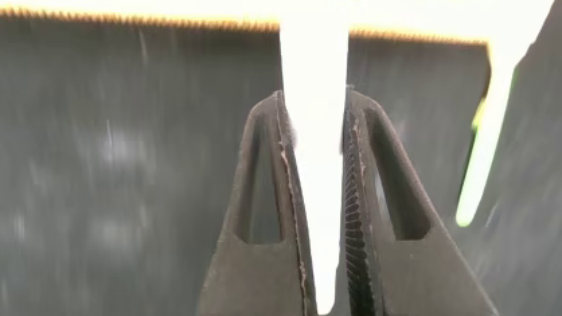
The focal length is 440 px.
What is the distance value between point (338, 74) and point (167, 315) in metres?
0.23

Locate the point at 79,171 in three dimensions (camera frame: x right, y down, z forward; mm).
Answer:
(-113, 7, 245)

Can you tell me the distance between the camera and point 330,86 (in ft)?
0.33

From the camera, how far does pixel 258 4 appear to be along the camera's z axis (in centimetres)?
18.9

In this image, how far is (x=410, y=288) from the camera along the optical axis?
0.07 metres

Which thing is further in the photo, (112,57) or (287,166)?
(112,57)

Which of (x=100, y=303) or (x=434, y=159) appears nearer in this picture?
(x=100, y=303)

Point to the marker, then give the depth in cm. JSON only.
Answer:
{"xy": [312, 152], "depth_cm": 10.9}

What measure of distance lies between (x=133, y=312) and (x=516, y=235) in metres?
0.30

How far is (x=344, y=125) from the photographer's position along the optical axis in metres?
0.11

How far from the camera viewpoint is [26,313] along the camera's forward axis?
0.838 feet

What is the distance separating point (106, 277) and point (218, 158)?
0.320 feet

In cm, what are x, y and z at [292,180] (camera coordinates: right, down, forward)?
(0.2, 0.5, 9.2)

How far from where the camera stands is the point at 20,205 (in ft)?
0.79

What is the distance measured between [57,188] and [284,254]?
20.6 cm

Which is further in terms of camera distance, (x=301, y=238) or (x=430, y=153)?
(x=430, y=153)

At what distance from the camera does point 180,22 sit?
9.43 inches

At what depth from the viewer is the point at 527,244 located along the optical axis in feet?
1.20
